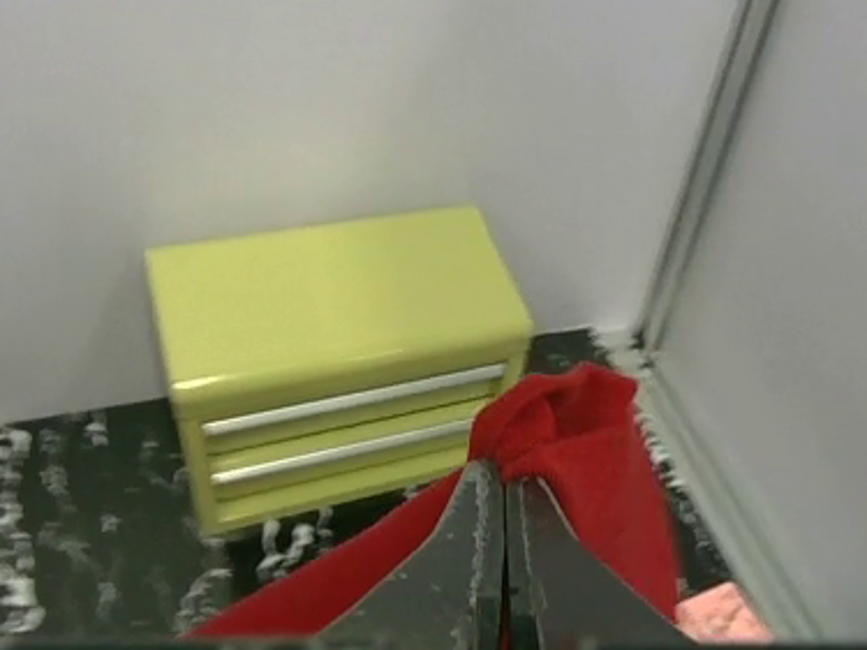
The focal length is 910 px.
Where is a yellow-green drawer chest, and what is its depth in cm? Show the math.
Location: (343, 357)
Opposite edges: (170, 397), (531, 317)
Apparent span = √((531 - 170)² + (397 - 317)²) = 370 px
Real span ≈ 27.6 cm
Distance from the camera = focal length × real span / apparent span = 910 × 27.6 / 370 = 67.9 cm
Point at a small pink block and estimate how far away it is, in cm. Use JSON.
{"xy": [724, 611], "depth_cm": 69.6}
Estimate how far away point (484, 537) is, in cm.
10.9
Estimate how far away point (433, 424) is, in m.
0.774
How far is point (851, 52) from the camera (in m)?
0.686
